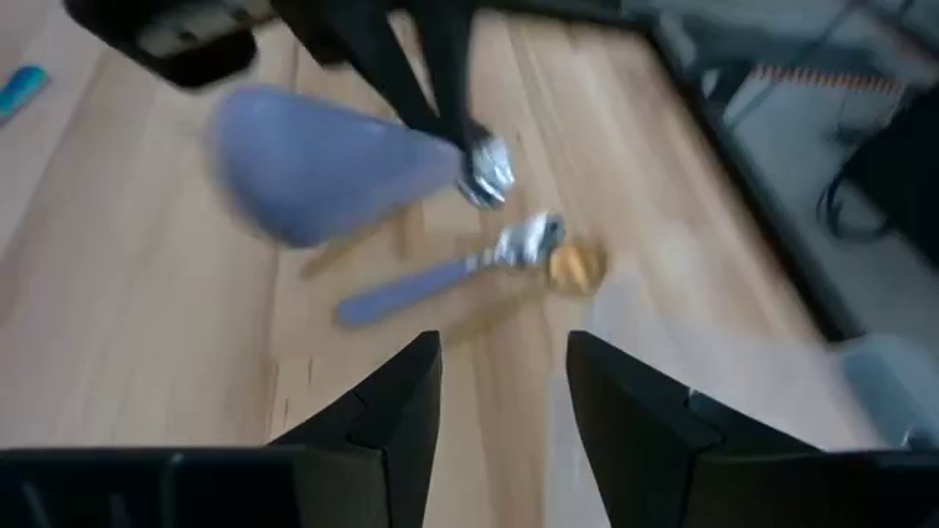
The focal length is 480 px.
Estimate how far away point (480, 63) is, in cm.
45.8
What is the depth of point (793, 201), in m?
1.821
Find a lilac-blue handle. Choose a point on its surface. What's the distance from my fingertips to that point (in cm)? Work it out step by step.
Where the fingertips would meet: at (513, 347), depth ≈ 10.9 cm
Lilac-blue handle: at (373, 305), depth ≈ 27.6 cm
Forward = object depth - fingertip depth = 27.6 - 10.9 = 16.7 cm
Right of the fingertips ≈ -6.5 cm
Down from the fingertips ≈ 0.4 cm
Total distance = √(forward² + right² + down²) = √(16.7² + (-6.5)² + 0.4²) = 17.9 cm
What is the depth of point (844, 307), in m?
0.355
